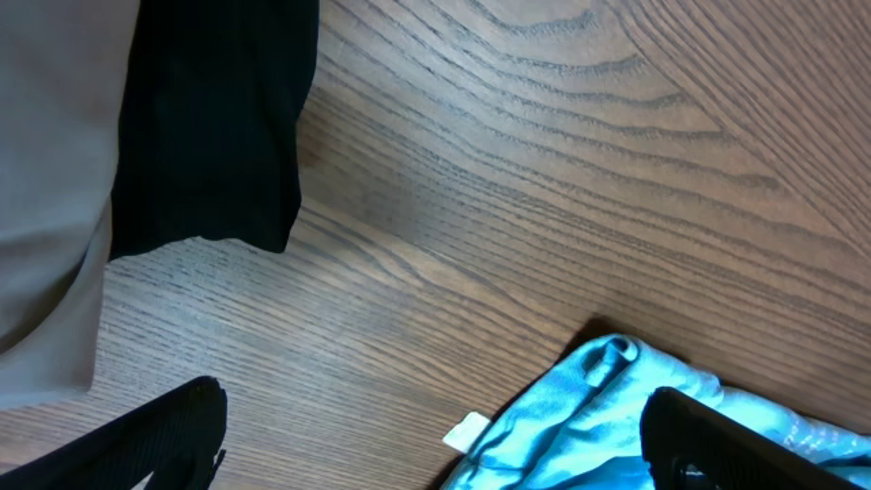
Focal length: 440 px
From the fingertips, how far forward (along the gripper axis) is the small white tag, in mm? Answer: Roughly 110 mm.
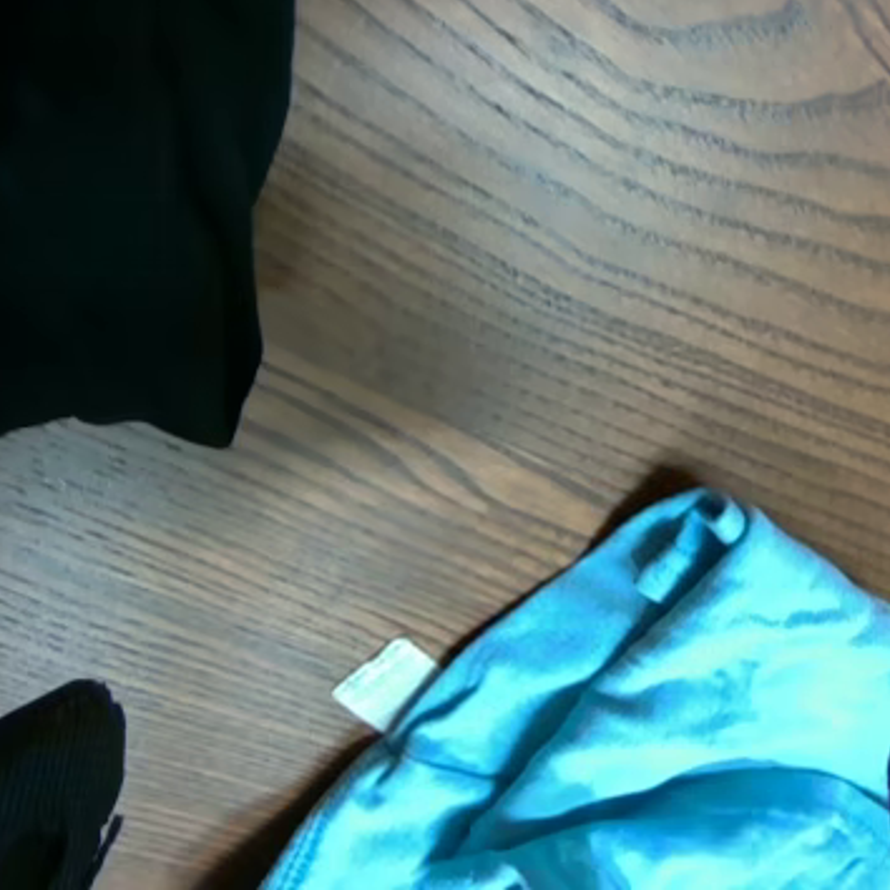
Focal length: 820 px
From the fingertips, how far forward (along the gripper axis) is the blue cloth located at x=642, y=747, in mm? Answer: Roughly 87 mm.
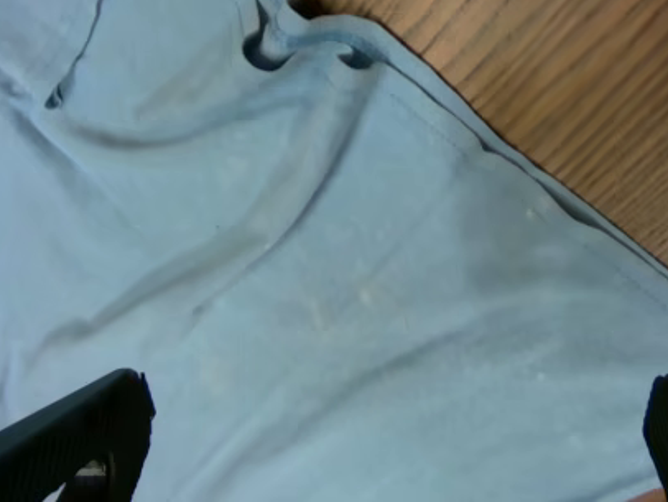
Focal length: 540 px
From the fingertips, how far forward (along the gripper axis) is the blue cloth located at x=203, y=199, in mm? Answer: Roughly 166 mm.
